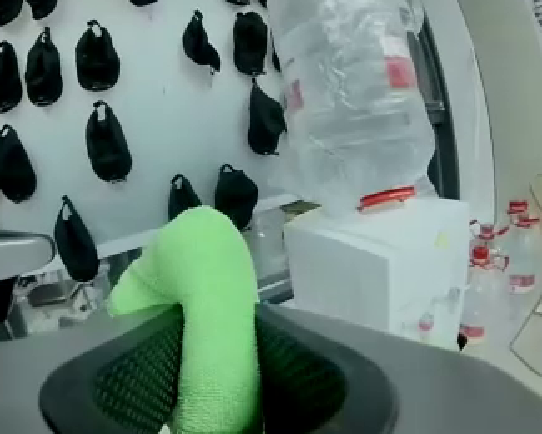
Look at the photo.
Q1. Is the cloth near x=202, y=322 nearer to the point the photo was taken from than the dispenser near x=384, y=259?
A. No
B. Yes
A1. B

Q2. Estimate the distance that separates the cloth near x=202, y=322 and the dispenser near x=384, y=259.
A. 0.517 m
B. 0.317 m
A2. B

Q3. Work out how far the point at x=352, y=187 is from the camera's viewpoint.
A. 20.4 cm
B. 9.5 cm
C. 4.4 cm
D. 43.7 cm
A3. D

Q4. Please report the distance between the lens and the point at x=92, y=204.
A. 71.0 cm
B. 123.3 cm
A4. A

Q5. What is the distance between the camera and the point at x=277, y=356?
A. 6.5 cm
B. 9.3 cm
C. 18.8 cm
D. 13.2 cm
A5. B

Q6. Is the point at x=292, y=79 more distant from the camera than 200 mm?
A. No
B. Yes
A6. B

